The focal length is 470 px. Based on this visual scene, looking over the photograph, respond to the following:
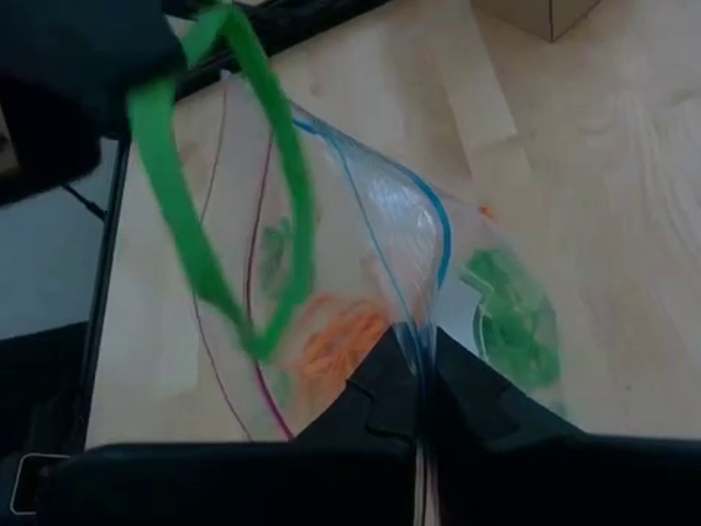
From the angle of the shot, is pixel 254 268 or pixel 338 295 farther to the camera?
pixel 254 268

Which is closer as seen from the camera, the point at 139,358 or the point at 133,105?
the point at 133,105

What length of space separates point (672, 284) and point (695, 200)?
6.0 cm

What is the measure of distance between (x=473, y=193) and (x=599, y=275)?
0.110 meters

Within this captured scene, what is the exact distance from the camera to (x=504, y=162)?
362mm

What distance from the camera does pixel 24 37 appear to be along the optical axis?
0.078 meters

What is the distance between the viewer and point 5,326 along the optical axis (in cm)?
175.4

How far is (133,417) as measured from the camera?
0.407 meters

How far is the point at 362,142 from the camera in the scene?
432 millimetres

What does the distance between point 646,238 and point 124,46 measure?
0.317m

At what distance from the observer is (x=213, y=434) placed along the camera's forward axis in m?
0.367

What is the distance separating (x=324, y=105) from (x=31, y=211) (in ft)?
6.705

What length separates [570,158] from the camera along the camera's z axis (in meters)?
0.341

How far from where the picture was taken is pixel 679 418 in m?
0.250

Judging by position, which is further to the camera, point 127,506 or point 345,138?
point 345,138

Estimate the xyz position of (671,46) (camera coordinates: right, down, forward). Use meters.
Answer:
(0.241, -0.163, 0.345)

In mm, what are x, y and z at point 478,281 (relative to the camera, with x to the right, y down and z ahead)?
(89, 13, 324)
